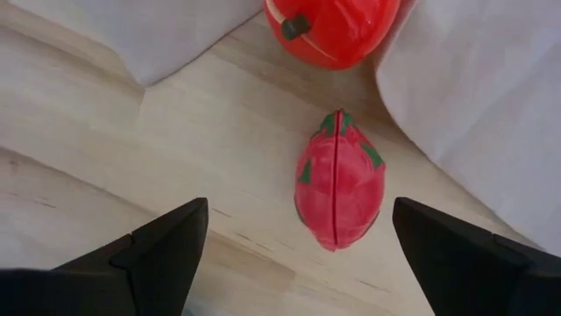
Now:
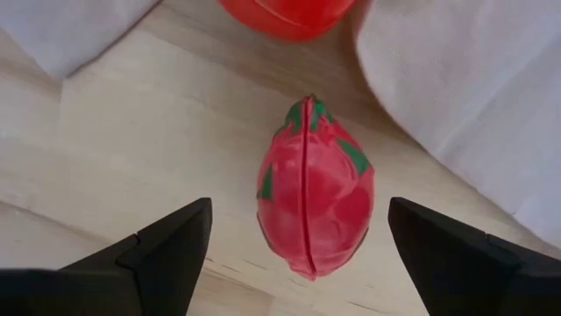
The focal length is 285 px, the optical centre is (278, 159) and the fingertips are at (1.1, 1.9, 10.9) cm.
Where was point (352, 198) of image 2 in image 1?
[369, 186]
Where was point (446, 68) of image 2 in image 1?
[443, 92]
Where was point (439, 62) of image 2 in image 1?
[437, 88]
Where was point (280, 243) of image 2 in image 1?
[311, 218]
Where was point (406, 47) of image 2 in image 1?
[413, 77]
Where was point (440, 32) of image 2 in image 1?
[439, 66]
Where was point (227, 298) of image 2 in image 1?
[258, 271]
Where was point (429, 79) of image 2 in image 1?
[429, 101]
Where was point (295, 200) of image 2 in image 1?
[328, 184]
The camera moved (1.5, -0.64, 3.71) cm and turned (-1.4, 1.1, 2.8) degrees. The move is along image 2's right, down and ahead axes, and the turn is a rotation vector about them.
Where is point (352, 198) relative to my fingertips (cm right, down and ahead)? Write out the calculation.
Same point in image 1: (369, 186)
Lens distortion: small
With the camera's turn undone = (369, 186) rotated by (1.4, -1.1, -2.8) degrees = (364, 175)
Shift in y = 175 - 198 = -23 px
Pixels from centre = 175 - 159 = 16 px
Depth = (focal length * move down - pixels from centre * move ahead) / shift = (285 * (-0.64) - 16 * 3.71) / (-23) = (-182.4 - 59.36) / (-23) = -241.76 / (-23) = 10.5 cm
Right of the camera = (x - centre x) * depth / focal length = (352 - 278) * 10.5 / 285 = 2.7 cm
Down from the camera = (y - centre y) * depth / focal length = (198 - 159) * 10.5 / 285 = 1.4 cm
Offset = (right, down, depth) - fingertips = (2.7, 1.4, 10.5) - (1.1, 1.9, 10.9) = (1.6, -0.5, -0.4) cm
Would the fingertips close on that exact spot? yes
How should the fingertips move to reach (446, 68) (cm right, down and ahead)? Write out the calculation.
Same point in image 1: (443, 92)
Lens distortion: small
With the camera's turn undone = (443, 92) rotated by (1.4, -1.1, -2.8) degrees = (433, 78)
Shift in x = 433 - 446 = -13 px
Pixels from centre = 433 - 278 = 155 px
Depth = (focal length * move right - pixels from centre * move ahead) / shift = (285 * 1.5 - 155 * 3.71) / (-13) = (427.5 - 575.05) / (-13) = -147.55 / (-13) = 11.4 cm
Right of the camera: about 6.9 cm
Down from the camera: about -3.7 cm
Offset = (right, down, depth) - fingertips = (6.9, -3.7, 11.4) - (1.1, 1.9, 10.9) = (5.8, -5.6, 0.5) cm
Would the fingertips close on that exact spot? no
